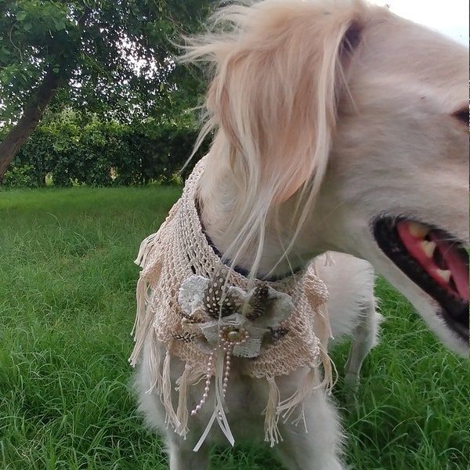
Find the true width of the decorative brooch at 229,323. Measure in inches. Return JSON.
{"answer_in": 4.6}
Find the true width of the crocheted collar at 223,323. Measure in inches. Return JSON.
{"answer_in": 9.9}
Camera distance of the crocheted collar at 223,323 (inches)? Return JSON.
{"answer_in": 38.1}
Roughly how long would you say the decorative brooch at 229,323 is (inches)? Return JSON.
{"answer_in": 7.0}
